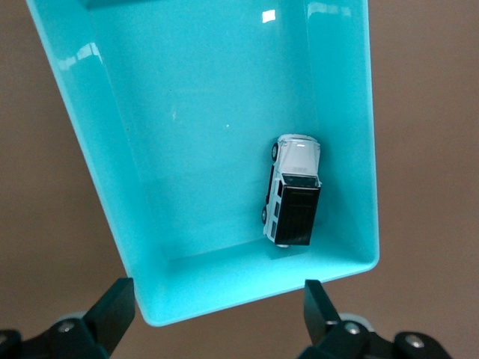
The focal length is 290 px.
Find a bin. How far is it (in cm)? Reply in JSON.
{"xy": [203, 127], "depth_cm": 32.7}
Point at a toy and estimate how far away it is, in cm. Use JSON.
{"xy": [294, 191], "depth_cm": 31.2}
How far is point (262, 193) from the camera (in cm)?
36.2
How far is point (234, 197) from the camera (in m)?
0.358
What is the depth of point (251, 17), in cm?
30.2
